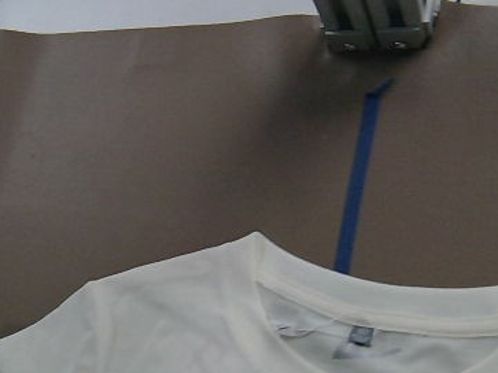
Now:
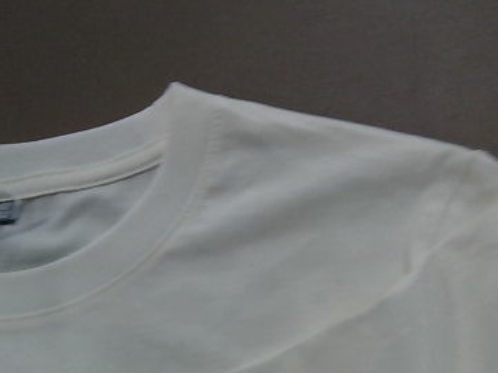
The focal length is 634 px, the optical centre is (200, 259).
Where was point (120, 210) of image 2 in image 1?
[462, 363]
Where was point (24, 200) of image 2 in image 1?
[380, 331]
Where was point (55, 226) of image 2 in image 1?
[404, 360]
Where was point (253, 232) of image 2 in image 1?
out of view
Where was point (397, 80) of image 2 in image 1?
out of view
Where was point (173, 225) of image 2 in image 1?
out of view
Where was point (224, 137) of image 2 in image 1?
out of view
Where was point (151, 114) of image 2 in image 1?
out of view
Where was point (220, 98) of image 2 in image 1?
out of view
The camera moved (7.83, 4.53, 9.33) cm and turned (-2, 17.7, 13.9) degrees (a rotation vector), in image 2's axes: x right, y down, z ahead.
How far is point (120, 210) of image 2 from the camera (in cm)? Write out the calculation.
Match in image 1: (462, 363)
Lens distortion: small
Without the rotation = (462, 363) rotated by (2, -17.7, -13.9) degrees = (267, 295)
Shift in x = 267 - 120 = 147 px
Pixels from centre = 267 - 200 = 67 px
Depth = (focal length * move right - pixels from centre * move ahead) / shift = (634 * 7.83 - 67 * 9.33) / 147 = (4964.22 - 625.11) / 147 = 4339.11 / 147 = 29.5 cm
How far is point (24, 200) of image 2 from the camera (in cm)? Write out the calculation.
Match in image 1: (380, 331)
Lens distortion: small
Without the rotation = (380, 331) rotated by (2, -17.7, -13.9) degrees = (190, 286)
Shift in x = 190 - 24 = 166 px
Pixels from centre = 190 - 200 = -10 px
Depth = (focal length * move right - pixels from centre * move ahead) / shift = (634 * 7.83 - (-10) * 9.33) / 166 = (4964.22 - (-93.3)) / 166 = 5057.52 / 166 = 30.5 cm
